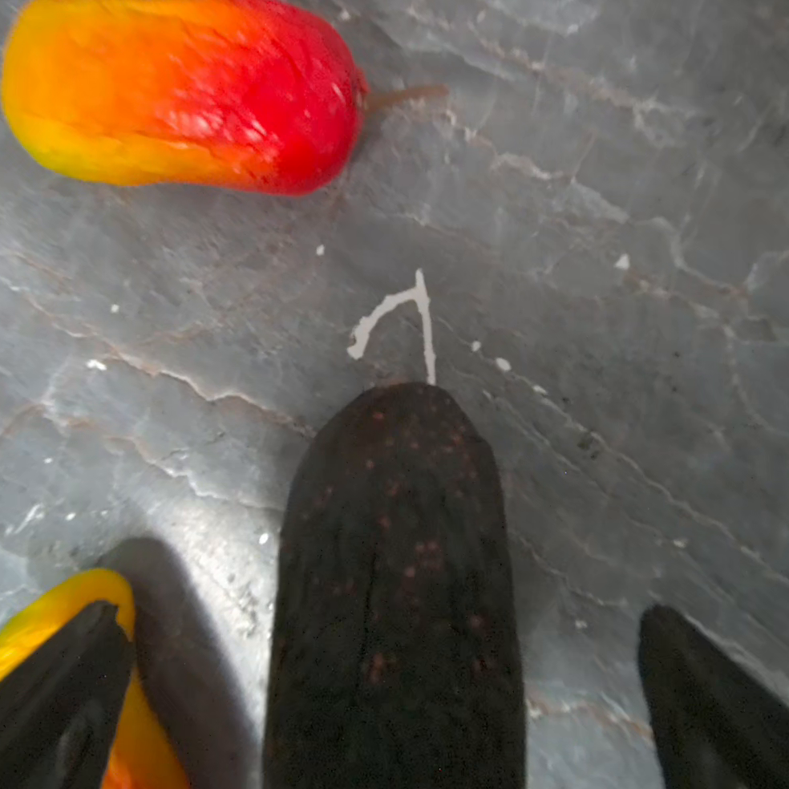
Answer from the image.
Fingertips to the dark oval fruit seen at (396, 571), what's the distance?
1.5 centimetres in a straight line.
